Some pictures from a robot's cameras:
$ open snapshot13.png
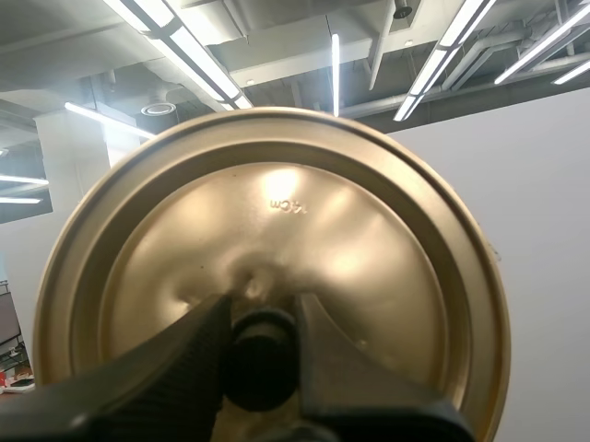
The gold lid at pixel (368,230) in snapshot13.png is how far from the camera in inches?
~5.5 inches
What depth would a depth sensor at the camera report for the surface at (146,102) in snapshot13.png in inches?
~143.4 inches
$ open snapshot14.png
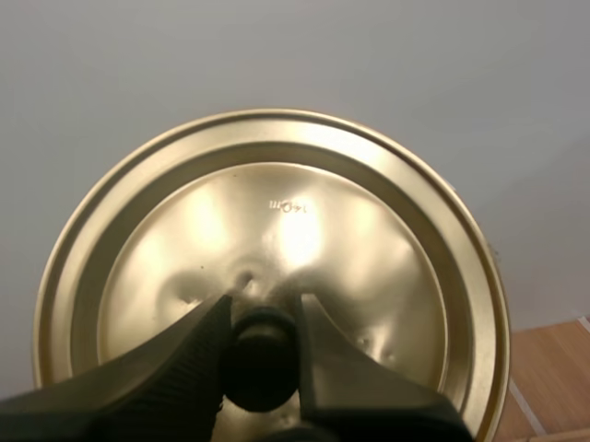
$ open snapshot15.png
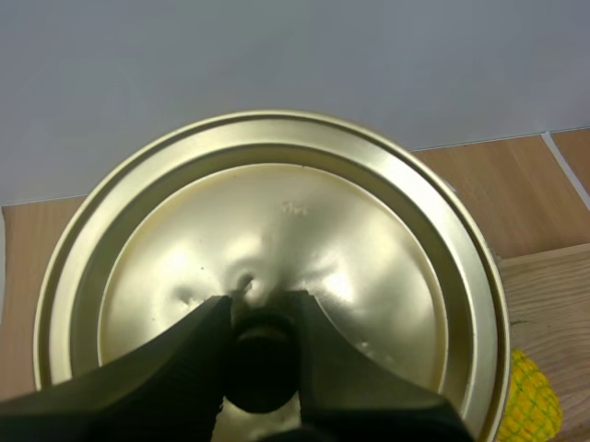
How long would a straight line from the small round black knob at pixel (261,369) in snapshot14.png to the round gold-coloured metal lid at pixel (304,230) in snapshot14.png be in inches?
~2.1 inches
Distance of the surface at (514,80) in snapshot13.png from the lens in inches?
~187.5 inches
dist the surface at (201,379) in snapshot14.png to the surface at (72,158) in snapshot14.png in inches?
~11.0 inches
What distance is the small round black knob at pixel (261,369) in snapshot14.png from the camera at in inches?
~4.3 inches
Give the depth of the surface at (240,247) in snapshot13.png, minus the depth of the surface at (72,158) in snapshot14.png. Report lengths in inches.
-6.3 inches
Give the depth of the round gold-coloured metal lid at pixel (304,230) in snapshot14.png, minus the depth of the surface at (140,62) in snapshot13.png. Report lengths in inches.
-103.7 inches
